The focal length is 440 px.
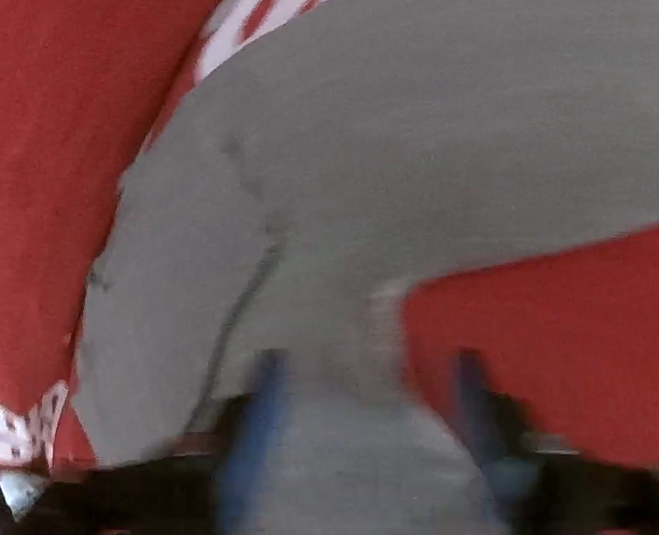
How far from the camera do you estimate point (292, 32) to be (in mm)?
194

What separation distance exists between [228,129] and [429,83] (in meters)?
0.121

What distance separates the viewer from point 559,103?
0.394 feet

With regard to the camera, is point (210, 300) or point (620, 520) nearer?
point (620, 520)

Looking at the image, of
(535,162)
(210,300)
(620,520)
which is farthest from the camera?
(210,300)

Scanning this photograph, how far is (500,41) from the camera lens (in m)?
0.132

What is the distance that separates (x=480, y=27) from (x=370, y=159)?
0.067m

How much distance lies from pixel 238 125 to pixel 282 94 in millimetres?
36

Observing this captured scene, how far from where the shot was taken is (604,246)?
111 mm

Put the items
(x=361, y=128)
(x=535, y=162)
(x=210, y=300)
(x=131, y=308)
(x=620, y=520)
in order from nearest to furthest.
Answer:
(x=620, y=520) → (x=535, y=162) → (x=361, y=128) → (x=210, y=300) → (x=131, y=308)

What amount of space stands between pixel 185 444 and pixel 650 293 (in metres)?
0.130

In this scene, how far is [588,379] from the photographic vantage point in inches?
4.38

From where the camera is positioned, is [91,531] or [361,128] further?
[361,128]

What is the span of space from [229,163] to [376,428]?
152 millimetres

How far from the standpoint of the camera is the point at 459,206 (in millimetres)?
142

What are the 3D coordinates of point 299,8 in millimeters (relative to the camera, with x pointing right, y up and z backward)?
(-19, 138, -205)

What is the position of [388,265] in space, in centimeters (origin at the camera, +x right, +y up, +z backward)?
(2.2, 0.1, -15.9)

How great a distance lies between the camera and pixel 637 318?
4.09 inches

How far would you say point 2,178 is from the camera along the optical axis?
0.286 meters

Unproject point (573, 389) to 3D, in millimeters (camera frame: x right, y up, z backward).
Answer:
(73, -38, -114)

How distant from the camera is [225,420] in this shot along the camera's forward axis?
96 mm

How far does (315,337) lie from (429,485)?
2.95 inches
